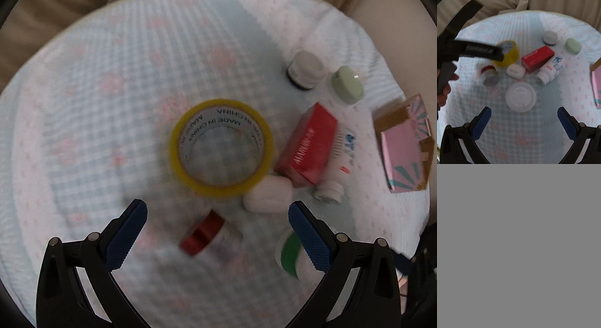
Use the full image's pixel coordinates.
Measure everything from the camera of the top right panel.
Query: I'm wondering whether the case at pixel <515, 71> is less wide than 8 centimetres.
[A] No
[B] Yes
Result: [B] Yes
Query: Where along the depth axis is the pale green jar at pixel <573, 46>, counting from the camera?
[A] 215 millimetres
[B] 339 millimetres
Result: [A] 215 millimetres
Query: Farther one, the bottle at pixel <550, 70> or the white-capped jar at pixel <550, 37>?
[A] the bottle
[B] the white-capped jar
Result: [B] the white-capped jar
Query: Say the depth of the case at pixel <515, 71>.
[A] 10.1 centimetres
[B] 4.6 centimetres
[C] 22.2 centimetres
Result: [C] 22.2 centimetres
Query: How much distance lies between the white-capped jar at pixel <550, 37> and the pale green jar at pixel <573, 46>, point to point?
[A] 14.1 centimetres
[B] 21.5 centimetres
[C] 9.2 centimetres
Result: [C] 9.2 centimetres
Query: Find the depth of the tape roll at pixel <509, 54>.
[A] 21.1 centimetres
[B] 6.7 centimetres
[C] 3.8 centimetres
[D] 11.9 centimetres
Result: [A] 21.1 centimetres
